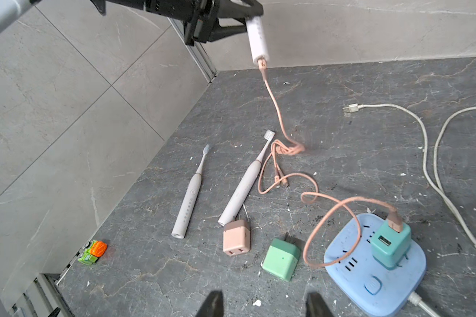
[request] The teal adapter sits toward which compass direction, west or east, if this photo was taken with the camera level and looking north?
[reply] east
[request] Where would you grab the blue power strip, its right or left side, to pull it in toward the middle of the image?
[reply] left
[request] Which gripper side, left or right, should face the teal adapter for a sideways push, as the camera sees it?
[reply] right
